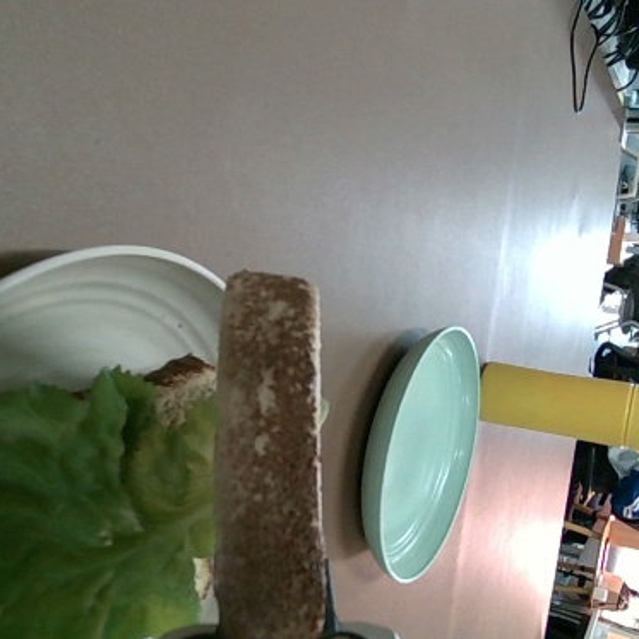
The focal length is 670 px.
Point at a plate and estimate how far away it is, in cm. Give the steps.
Position in the image: (420, 446)
Edges: (394, 578), (443, 330)
Size in pixels = sqrt((443 - 394)^2 + (578 - 330)^2) = 253 px
Physical size: about 19.2 cm
Depth = focal length * physical size / size in pixels = 670 * 19.2 / 253 = 50.8 cm
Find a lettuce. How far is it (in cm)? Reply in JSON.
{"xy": [52, 526], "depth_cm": 19.9}
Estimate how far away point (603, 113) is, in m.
1.131
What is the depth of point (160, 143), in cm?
25.5
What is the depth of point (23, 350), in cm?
21.0
